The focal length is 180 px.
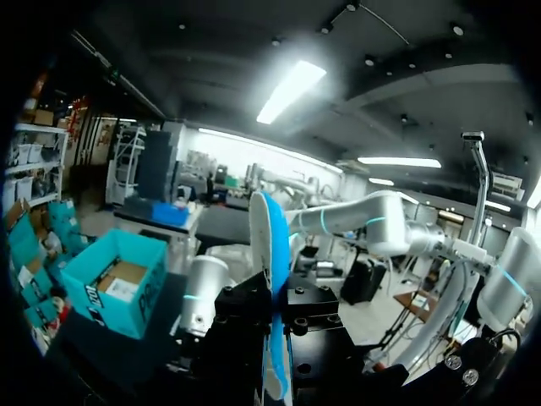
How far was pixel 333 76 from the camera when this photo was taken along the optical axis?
78.20 inches

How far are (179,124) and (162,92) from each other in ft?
4.37

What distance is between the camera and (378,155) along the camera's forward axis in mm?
3976

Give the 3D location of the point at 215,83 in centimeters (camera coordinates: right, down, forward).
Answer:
(-125.8, -258.8, 288.7)

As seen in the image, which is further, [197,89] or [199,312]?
[197,89]

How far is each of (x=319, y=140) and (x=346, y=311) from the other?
4.68 metres

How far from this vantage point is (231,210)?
2479 mm

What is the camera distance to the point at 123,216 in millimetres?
1088

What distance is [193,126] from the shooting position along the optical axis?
14.461 ft

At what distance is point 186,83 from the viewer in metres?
2.95

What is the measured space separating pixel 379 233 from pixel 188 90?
4829 mm

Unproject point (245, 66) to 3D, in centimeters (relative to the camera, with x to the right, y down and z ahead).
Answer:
(-49.3, -230.7, 220.4)

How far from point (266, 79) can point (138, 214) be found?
2785mm

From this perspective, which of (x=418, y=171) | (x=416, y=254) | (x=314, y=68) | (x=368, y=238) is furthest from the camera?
(x=418, y=171)

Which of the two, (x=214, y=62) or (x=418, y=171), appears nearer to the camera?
(x=214, y=62)

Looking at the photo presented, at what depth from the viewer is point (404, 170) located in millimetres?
4118

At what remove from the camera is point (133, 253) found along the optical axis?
59.3 centimetres
